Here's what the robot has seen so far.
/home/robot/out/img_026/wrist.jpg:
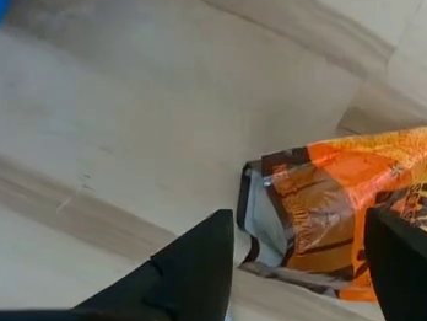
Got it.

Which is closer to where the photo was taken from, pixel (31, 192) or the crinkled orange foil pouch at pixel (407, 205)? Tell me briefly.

The crinkled orange foil pouch at pixel (407, 205), by the look of it.

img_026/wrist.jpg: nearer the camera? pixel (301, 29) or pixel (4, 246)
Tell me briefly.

pixel (301, 29)

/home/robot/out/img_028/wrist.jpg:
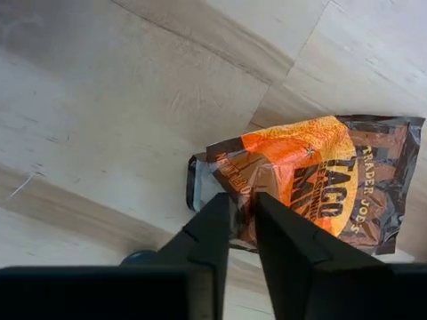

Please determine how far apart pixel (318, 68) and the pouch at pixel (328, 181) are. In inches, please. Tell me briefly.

That's roughly 2.1 inches.

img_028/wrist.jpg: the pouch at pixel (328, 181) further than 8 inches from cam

nope

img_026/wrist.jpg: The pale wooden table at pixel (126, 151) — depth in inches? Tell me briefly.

Looks like 5.9 inches.

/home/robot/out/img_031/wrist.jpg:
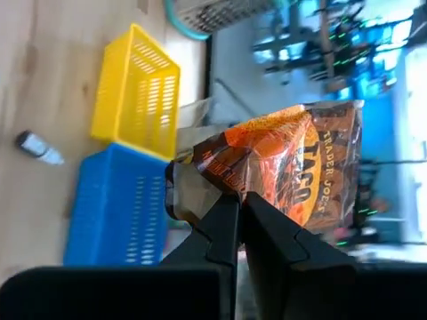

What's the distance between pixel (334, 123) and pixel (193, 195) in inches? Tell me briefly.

Roughly 3.2 inches.

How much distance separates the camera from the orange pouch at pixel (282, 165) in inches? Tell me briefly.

It's roughly 4.7 inches from the lens.

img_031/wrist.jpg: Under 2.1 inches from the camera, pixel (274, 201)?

nope

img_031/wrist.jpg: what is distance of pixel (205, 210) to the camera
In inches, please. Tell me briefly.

About 4.2 inches.

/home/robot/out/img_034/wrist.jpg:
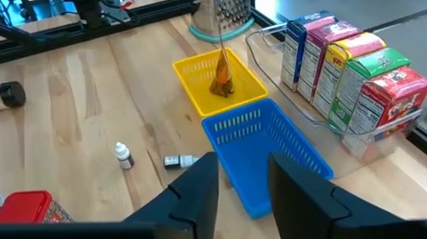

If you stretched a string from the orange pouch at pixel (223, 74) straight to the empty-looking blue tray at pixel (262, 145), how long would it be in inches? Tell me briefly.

Looks like 5.5 inches.

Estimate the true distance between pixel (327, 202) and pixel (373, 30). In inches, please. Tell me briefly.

Estimated: 103.4 inches.

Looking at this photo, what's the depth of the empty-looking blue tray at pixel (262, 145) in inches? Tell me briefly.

Estimated at 16.8 inches.

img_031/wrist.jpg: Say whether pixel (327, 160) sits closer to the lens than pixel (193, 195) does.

nope

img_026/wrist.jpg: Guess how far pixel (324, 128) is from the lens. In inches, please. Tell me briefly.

About 5.6 inches from the camera.

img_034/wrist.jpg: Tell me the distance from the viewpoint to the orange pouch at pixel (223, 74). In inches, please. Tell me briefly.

Close to 18.9 inches.

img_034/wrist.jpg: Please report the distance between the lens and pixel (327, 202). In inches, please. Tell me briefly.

Its depth is about 2.5 inches.

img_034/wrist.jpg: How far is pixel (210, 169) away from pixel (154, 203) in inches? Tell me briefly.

1.0 inches or so.

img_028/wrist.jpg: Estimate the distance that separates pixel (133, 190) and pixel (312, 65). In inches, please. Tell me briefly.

That's roughly 4.0 inches.

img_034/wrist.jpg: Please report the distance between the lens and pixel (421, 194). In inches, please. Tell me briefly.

Its depth is about 14.0 inches.

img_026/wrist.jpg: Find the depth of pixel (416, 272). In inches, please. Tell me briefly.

2.8 inches or so.

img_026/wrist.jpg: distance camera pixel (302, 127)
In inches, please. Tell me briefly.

5.7 inches or so.

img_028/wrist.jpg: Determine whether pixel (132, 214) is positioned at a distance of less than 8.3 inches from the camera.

yep

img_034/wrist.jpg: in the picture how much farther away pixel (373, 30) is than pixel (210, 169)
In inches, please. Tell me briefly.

It's 84.6 inches farther away.

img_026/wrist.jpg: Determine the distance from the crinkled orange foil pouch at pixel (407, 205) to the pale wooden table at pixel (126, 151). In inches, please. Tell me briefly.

My estimate is 4.0 inches.

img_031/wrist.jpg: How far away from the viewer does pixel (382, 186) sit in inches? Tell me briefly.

About 137.4 inches.

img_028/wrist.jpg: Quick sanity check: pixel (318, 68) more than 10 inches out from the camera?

nope

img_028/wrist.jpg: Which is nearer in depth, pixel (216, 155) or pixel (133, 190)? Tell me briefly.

Pixel (216, 155) is the nearer one.

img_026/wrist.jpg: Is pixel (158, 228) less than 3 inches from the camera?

nope

